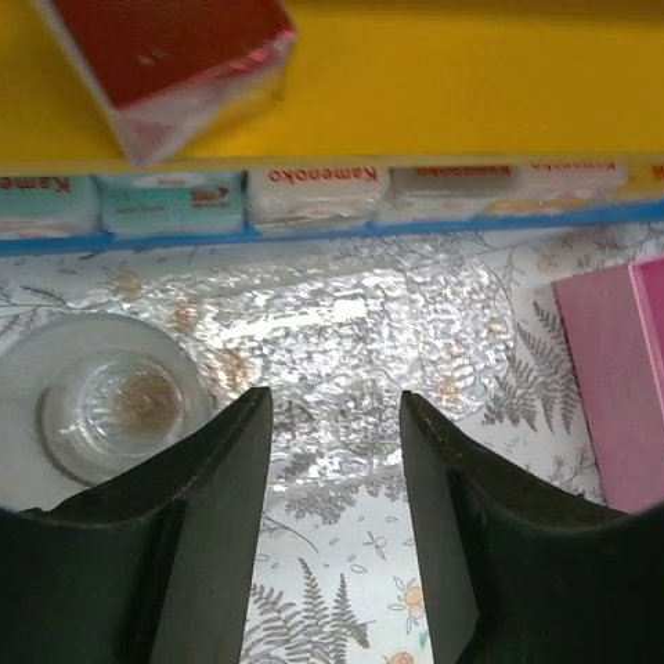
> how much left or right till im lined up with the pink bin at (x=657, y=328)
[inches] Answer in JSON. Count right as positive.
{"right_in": 8.8}
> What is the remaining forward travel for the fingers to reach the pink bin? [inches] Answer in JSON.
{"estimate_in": 6.5}
